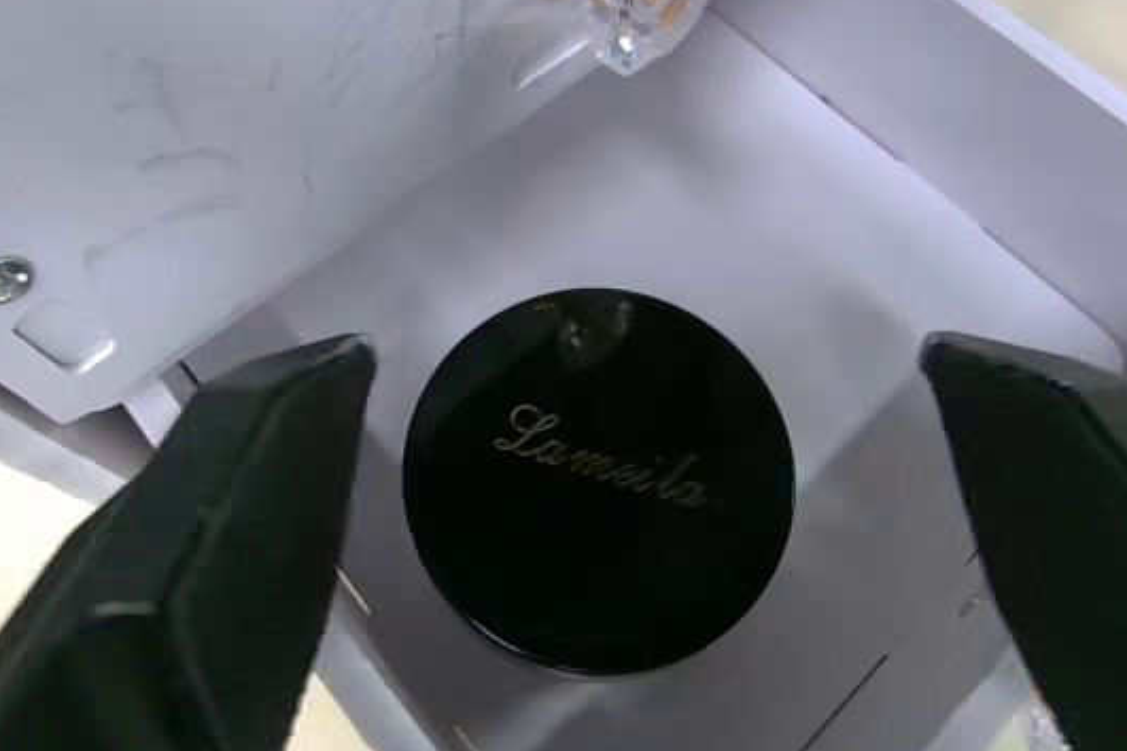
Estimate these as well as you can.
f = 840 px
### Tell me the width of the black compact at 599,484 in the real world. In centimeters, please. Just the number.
5.0

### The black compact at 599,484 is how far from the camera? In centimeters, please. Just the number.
10.4

